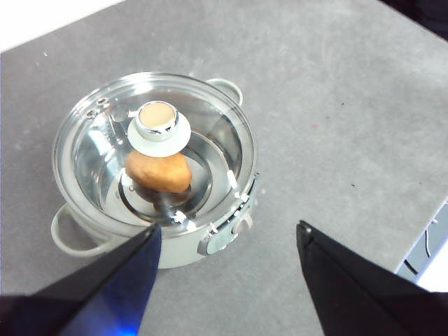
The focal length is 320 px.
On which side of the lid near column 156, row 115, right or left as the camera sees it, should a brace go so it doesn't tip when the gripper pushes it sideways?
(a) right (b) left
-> b
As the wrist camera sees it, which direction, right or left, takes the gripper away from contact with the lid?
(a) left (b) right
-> b
